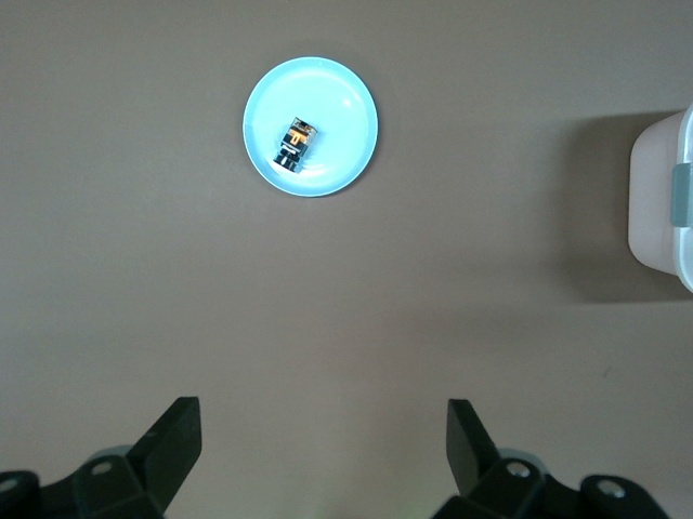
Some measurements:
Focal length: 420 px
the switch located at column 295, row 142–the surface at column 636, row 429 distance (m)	0.643
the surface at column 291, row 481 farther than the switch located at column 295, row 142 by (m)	0.108
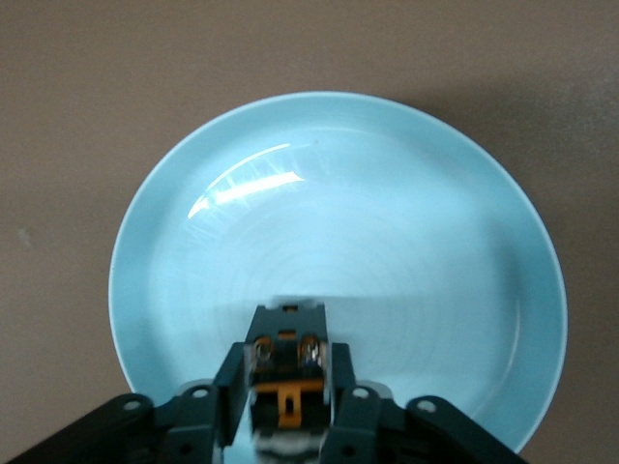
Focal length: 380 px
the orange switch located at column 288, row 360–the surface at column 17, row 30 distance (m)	0.187
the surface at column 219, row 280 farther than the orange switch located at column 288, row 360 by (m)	0.033
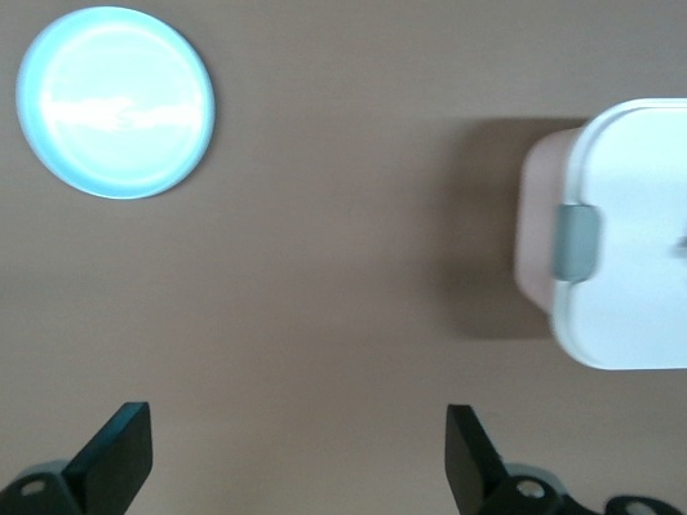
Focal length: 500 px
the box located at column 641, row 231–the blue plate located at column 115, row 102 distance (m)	0.504
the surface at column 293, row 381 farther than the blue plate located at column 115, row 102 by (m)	0.096
